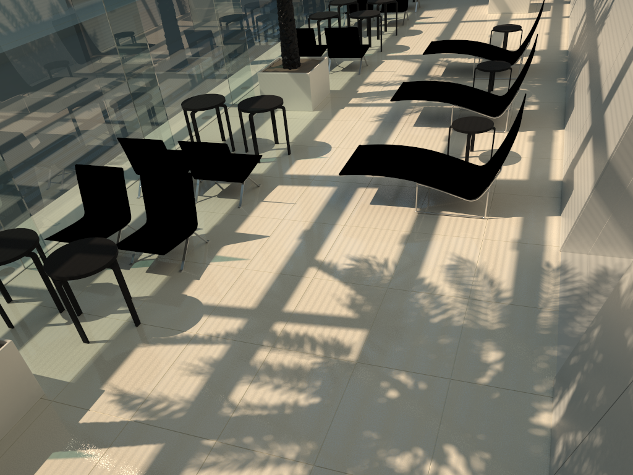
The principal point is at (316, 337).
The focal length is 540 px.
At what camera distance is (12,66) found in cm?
591

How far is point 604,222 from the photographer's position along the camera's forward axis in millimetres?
5415

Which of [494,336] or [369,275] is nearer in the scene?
[494,336]

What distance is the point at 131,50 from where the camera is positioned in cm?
728

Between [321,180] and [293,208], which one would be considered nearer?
[293,208]

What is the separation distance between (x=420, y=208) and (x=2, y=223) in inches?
193

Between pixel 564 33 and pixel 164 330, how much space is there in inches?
469

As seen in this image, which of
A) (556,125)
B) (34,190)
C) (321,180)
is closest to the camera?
(34,190)

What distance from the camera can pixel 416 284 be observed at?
5562 millimetres

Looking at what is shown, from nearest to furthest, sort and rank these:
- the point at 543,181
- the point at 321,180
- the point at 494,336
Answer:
the point at 494,336 < the point at 543,181 < the point at 321,180

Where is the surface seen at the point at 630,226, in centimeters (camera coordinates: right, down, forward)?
(312, -111, 535)

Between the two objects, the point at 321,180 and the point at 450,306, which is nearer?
the point at 450,306

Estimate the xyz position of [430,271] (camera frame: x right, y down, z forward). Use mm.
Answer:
(1209, -700, 5715)

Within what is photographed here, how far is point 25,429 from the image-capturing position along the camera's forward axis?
453 cm

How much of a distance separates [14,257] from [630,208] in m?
5.98

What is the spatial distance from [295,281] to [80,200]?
11.2 ft

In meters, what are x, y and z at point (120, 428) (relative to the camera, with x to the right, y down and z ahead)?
(-1.62, 0.75, 4.45)

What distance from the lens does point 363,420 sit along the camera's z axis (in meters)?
4.28

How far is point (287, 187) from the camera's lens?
752 centimetres

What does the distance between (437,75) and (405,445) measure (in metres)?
9.06

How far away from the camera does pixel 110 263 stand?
498cm

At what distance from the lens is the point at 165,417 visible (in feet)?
14.7

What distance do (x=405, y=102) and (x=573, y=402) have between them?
295 inches
